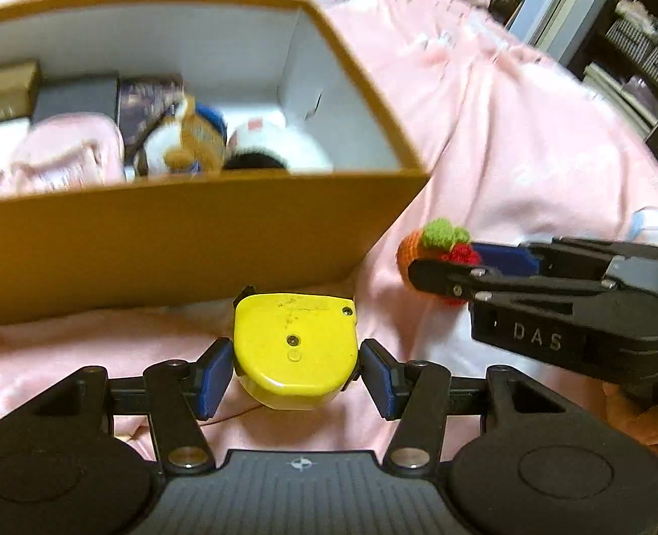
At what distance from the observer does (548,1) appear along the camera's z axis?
7.164 feet

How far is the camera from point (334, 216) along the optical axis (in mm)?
174

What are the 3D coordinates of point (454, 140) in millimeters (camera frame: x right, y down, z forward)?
(101, -99, 276)

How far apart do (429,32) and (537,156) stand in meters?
0.510

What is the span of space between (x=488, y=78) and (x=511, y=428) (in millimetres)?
372

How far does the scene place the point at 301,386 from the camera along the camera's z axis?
0.125 m

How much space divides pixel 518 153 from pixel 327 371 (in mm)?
213

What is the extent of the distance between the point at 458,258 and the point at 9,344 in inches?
9.74

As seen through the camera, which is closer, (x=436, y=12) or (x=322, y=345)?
(x=322, y=345)

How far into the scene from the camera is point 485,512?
0.047 meters

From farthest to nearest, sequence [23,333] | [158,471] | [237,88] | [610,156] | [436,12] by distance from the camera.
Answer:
[436,12]
[237,88]
[610,156]
[23,333]
[158,471]

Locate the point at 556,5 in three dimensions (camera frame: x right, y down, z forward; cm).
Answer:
(199.6, -216.9, 218.5)

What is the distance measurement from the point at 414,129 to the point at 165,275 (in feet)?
0.746

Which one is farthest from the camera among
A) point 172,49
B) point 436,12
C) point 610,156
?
point 436,12

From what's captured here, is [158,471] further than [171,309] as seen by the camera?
No

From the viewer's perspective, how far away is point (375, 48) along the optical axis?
0.471m

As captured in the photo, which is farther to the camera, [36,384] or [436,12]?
[436,12]

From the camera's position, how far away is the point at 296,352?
5.26 inches

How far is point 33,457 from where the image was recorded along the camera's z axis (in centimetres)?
4.7

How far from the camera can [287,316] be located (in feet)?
0.472

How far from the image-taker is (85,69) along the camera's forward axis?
269mm

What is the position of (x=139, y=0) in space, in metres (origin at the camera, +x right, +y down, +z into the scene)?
(-0.161, -0.233, 0.238)

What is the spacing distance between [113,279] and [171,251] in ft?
0.124
